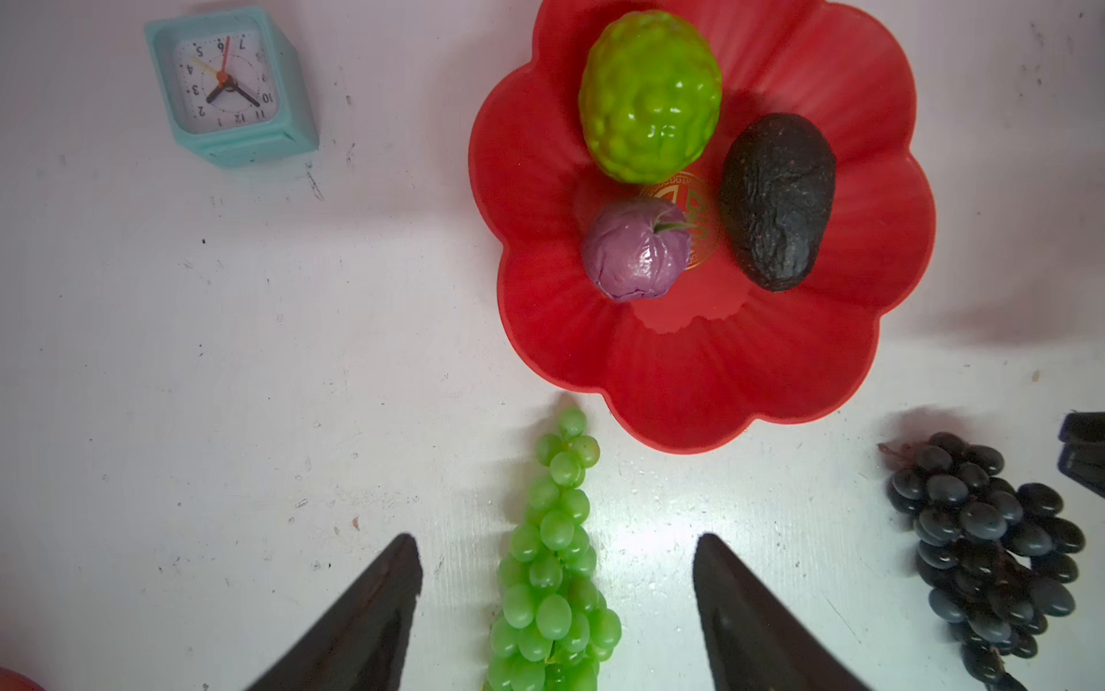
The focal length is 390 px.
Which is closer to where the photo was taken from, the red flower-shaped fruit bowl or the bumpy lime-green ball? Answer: bumpy lime-green ball
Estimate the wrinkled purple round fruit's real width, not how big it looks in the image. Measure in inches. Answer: 2.3
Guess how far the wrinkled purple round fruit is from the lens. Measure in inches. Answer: 7.7
